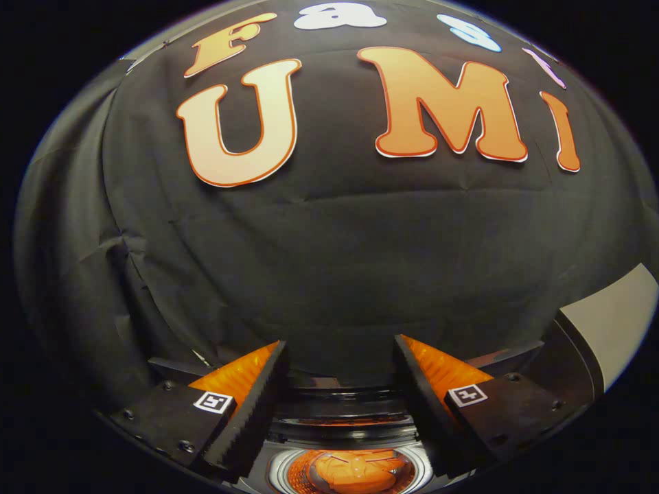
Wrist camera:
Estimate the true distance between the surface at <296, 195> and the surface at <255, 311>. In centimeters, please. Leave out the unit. 40.1
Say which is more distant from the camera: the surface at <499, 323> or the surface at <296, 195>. surface at <499, 323>
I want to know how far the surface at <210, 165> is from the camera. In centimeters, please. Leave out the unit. 44.1
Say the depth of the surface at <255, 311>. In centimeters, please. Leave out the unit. 60.9
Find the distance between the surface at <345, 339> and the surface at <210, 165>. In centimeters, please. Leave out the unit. 64.4
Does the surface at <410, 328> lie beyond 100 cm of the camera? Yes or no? No
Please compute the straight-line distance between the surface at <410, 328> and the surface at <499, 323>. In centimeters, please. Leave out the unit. 32.9
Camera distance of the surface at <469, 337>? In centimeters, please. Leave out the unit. 56.6
